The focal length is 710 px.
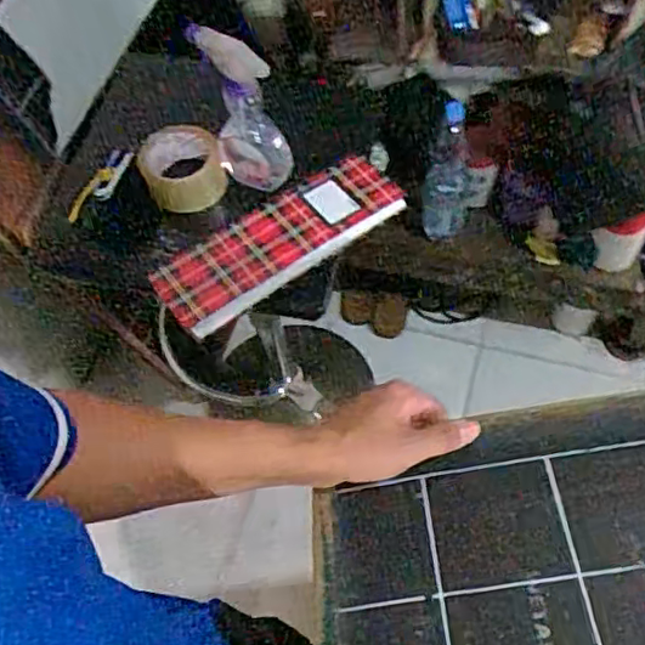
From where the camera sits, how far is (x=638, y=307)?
1.576 meters

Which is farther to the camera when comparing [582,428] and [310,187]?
[310,187]

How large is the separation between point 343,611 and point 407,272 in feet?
3.906

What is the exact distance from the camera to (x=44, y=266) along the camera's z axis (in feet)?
4.211

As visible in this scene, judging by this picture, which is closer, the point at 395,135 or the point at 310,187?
the point at 310,187

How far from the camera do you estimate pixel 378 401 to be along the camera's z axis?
556 millimetres

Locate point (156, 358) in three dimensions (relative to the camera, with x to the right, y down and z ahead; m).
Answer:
(-0.324, 0.075, 1.443)

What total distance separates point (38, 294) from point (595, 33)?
104.0 cm

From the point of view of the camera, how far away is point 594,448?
0.540 m

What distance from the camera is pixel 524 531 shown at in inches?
19.96

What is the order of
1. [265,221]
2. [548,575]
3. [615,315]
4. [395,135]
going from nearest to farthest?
[548,575] < [265,221] < [395,135] < [615,315]

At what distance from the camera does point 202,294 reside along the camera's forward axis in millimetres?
863

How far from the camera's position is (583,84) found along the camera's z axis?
121.6 centimetres

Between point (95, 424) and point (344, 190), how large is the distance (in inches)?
20.20

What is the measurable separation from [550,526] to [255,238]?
514mm

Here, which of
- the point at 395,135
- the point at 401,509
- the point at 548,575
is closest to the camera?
the point at 548,575

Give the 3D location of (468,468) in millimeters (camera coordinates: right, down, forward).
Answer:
(117, 117, 553)

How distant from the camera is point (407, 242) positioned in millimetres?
1572

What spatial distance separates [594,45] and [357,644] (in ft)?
3.432

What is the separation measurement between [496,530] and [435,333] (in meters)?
1.215

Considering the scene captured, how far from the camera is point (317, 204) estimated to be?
3.011 feet

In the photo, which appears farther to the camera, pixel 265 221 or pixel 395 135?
pixel 395 135

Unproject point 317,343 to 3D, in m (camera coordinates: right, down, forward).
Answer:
(-0.009, 0.054, 1.776)
